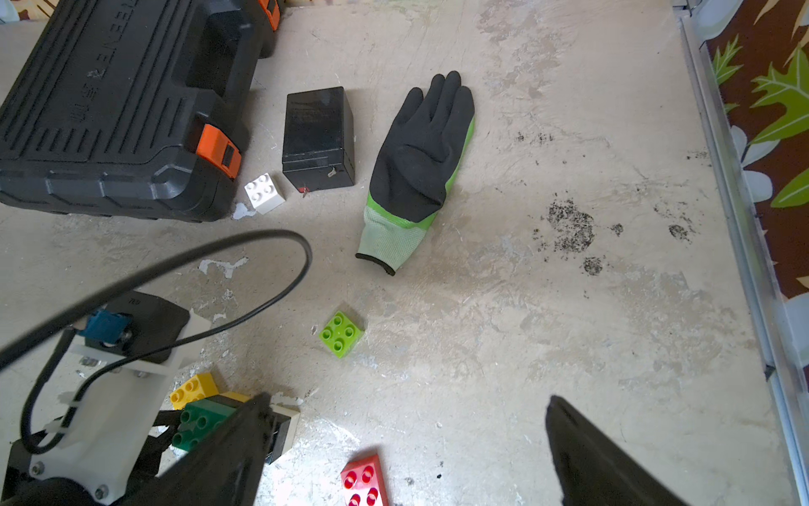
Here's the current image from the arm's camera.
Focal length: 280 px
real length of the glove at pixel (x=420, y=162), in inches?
9.5 in
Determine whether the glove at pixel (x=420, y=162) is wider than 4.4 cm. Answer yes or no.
yes
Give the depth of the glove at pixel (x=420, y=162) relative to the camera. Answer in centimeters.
31.9 cm
